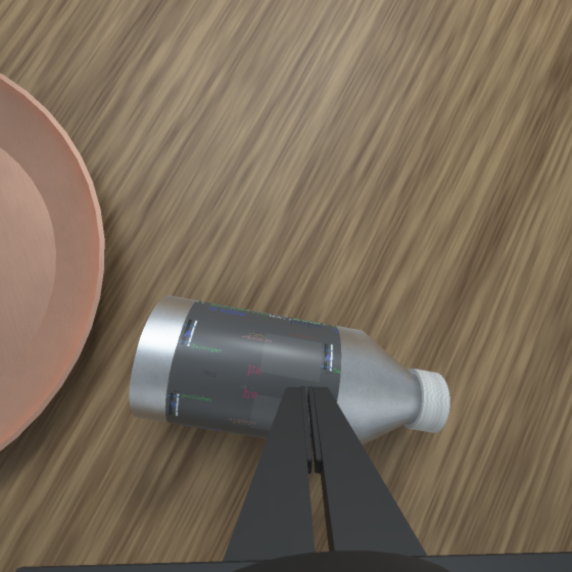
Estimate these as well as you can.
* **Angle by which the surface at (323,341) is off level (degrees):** 46
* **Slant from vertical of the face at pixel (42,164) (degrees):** 69
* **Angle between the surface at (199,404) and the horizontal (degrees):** 27
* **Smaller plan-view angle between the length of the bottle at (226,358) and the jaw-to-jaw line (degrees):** 11
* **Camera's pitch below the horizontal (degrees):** 83
